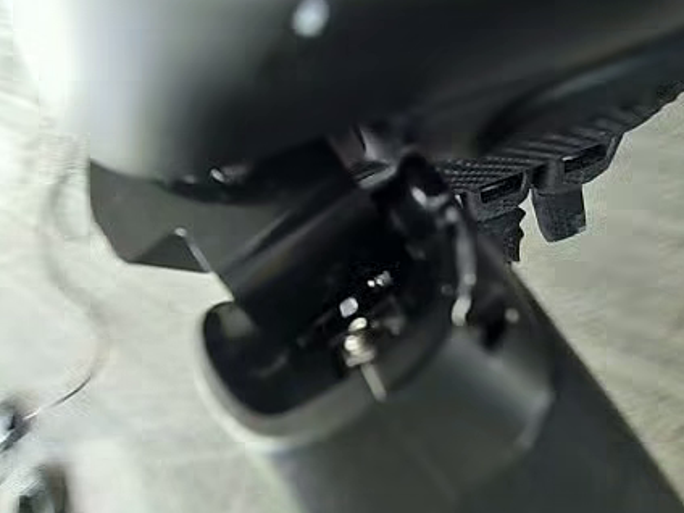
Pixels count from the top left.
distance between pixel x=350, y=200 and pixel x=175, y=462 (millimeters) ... 879
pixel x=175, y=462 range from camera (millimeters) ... 828
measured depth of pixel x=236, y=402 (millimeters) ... 65
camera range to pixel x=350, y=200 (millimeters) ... 69
